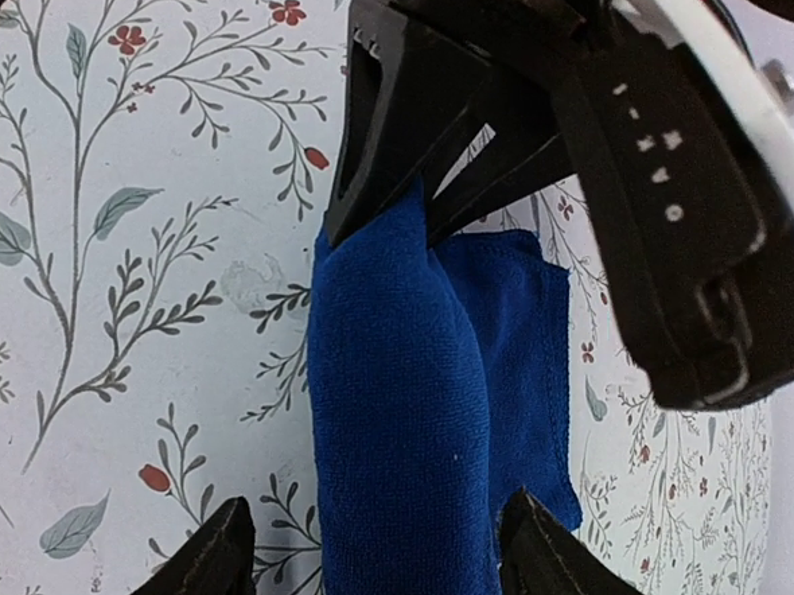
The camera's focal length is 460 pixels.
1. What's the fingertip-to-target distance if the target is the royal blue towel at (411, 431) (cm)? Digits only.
2.5
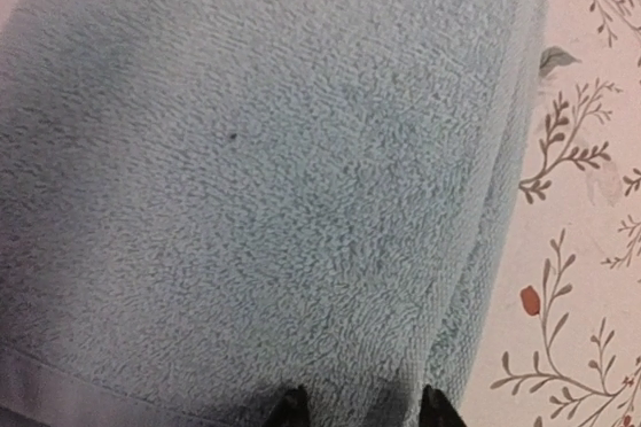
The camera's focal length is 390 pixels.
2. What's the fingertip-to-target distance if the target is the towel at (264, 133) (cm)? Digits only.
7.4
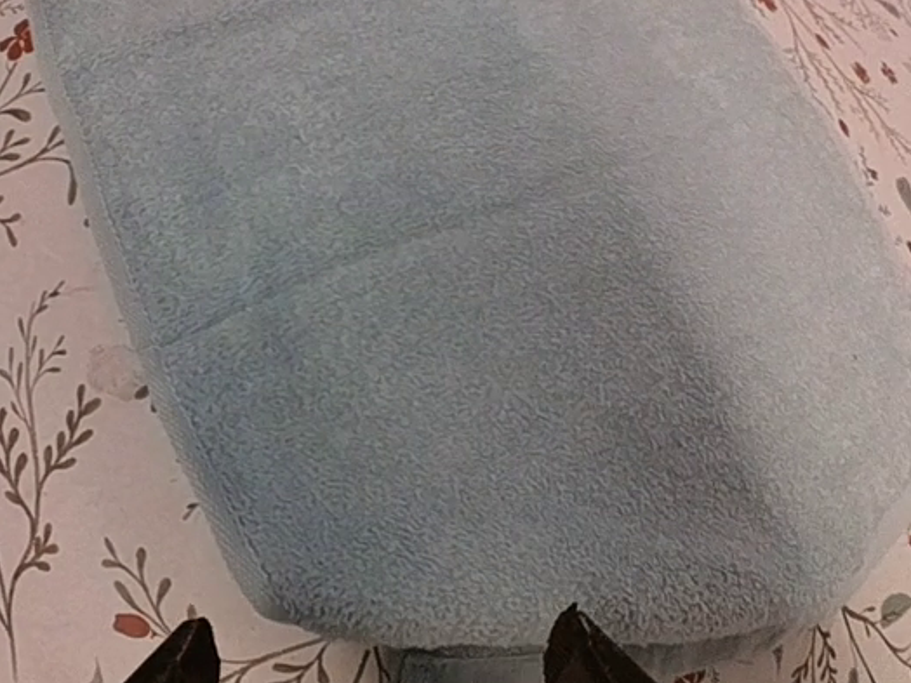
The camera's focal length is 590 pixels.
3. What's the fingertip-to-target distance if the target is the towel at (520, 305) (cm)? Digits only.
10.9
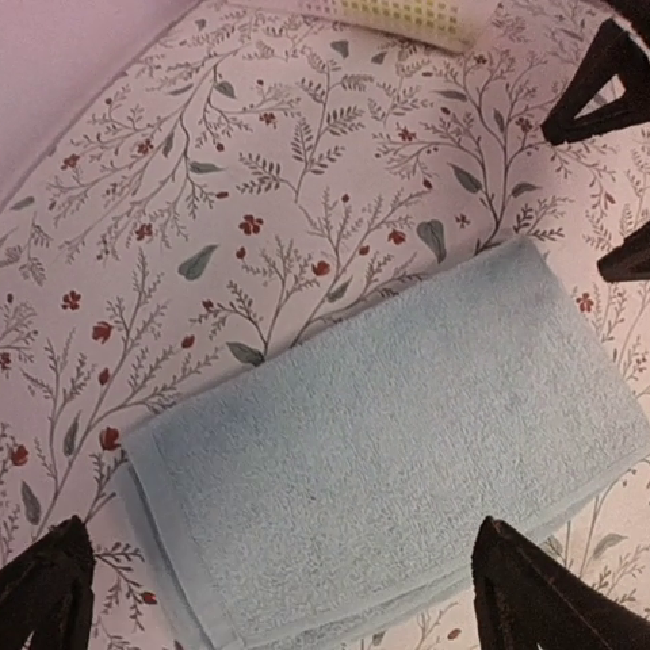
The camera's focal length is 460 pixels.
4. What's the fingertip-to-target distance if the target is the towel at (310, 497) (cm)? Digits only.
15.7
